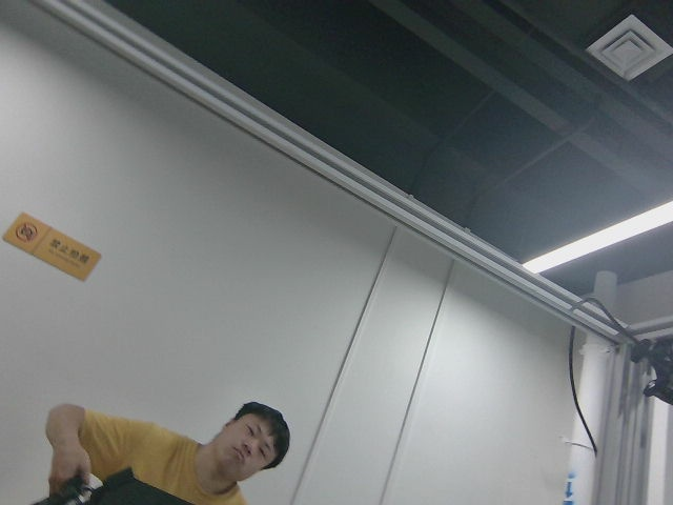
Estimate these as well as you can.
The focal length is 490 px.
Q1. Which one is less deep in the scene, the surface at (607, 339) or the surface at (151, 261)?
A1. The surface at (607, 339)

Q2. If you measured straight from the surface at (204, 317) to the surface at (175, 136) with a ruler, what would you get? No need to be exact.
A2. 1.0m

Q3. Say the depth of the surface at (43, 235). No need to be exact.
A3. 2.3m

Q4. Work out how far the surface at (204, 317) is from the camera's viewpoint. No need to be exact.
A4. 2.5m

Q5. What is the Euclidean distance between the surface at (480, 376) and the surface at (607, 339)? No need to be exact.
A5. 2.2m

